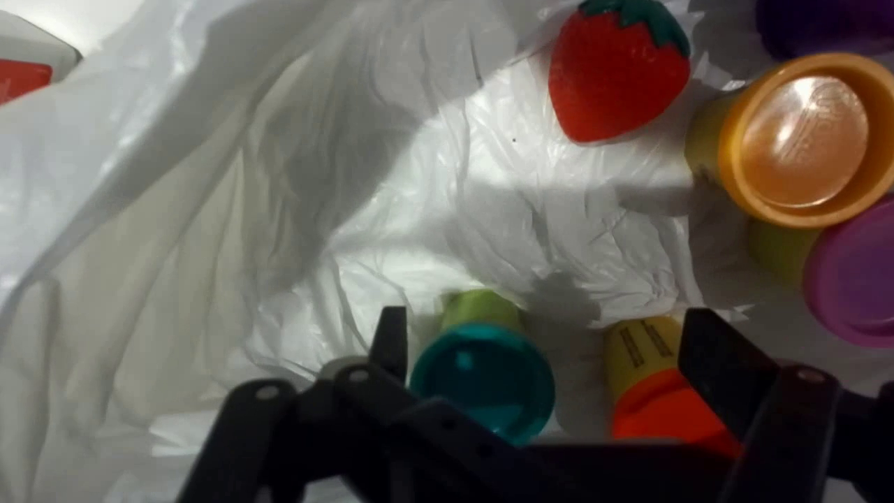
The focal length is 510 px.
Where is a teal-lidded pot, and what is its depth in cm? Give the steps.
Position in the image: (482, 369)
Opposite edges: (439, 335), (555, 393)
Apparent size = sqrt((555 - 439)^2 + (393 - 335)^2) = 130 px
Real size ≈ 4.5 cm
Depth = focal length * real size / apparent size = 510 * 4.5 / 130 = 17.7 cm
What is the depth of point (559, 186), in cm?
20.7
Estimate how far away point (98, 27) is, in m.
0.205
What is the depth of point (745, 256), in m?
0.211
